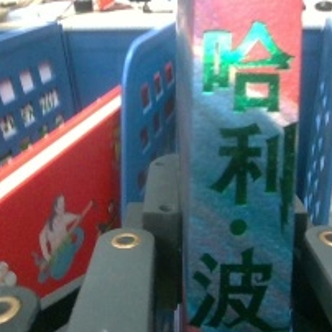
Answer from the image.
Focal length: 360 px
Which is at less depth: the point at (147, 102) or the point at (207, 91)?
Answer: the point at (207, 91)
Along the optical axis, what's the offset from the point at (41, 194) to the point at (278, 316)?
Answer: Something like -5 centimeters.
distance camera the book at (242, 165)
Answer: I'd say 6 centimeters.
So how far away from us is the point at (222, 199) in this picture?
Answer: It's 6 centimeters away.
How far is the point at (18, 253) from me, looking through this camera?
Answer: That's 11 centimeters.
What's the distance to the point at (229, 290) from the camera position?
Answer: 7 centimeters.
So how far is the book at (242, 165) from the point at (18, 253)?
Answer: I'd say 8 centimeters.
